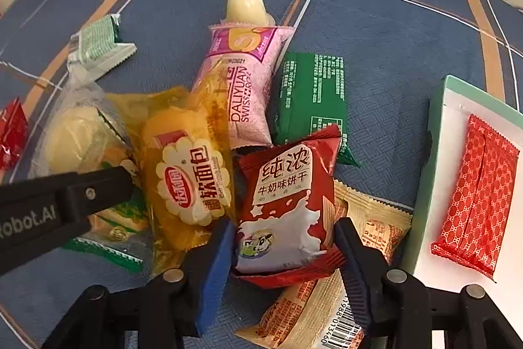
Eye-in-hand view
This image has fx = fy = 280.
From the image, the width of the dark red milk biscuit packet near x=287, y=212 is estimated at 42 mm.
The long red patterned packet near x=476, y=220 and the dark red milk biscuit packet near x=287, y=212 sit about 131 mm from each other.
